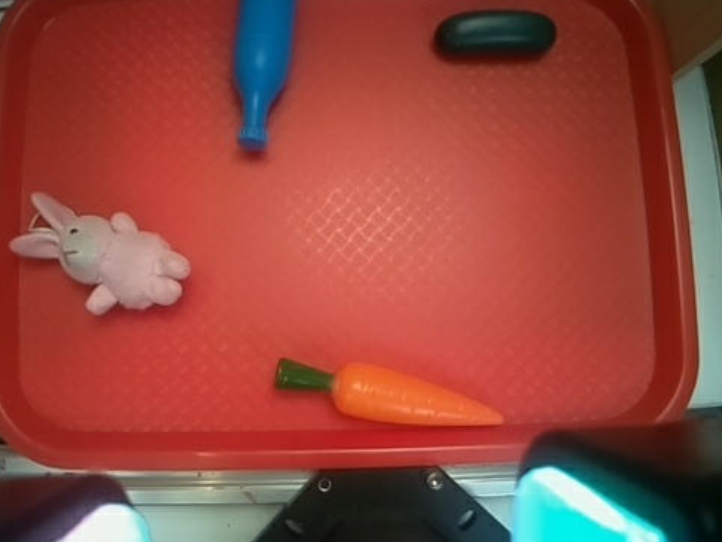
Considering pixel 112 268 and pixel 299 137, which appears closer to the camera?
pixel 112 268

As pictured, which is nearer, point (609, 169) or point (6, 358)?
point (6, 358)

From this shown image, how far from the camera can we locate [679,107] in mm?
306

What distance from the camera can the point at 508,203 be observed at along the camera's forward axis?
287 millimetres

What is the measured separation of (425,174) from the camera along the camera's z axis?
0.286 meters

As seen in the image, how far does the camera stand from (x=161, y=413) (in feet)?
0.846

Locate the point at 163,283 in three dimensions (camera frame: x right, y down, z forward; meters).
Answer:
(-0.099, 0.006, 0.242)

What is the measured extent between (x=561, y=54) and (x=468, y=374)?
0.201 m

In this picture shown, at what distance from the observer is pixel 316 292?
10.73 inches

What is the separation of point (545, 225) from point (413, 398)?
12.6 centimetres

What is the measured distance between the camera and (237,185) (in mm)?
279

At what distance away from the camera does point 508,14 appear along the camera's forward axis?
0.945 feet

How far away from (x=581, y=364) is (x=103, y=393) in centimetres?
26.7

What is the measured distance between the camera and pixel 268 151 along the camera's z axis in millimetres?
283

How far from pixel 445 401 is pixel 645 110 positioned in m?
0.211

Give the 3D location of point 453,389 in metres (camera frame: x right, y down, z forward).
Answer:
(0.051, 0.065, 0.268)

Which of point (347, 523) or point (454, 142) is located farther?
point (454, 142)

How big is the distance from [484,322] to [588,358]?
0.063 meters

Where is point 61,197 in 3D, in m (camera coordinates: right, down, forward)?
(-0.172, -0.044, 0.273)

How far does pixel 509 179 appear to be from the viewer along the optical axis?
0.289 meters

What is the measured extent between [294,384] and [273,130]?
0.476ft
